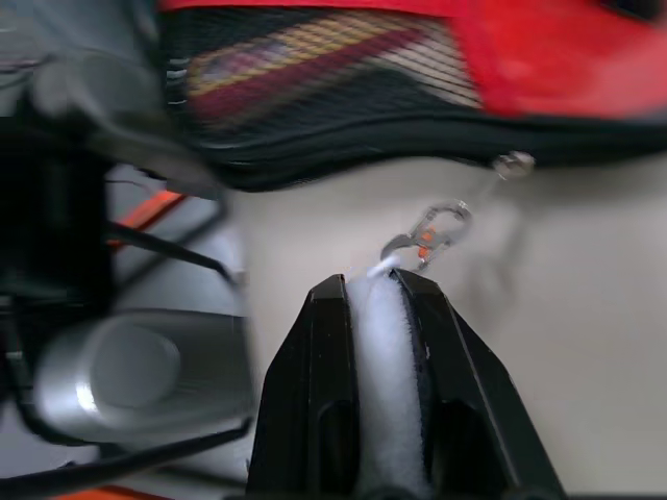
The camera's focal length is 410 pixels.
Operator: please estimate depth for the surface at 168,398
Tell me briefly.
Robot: Roughly 29.7 centimetres from the viewpoint.
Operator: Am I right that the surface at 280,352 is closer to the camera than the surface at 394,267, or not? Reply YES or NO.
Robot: YES.
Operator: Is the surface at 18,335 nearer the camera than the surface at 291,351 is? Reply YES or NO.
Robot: NO.
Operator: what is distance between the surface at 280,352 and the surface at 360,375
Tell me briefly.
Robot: Straight line: 1.4 centimetres.
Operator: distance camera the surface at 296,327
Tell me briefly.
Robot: The depth is 7.5 centimetres.
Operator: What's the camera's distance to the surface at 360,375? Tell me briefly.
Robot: Around 6.9 centimetres.
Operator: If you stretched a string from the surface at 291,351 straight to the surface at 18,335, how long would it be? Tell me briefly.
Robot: Somewhere around 28.0 centimetres.
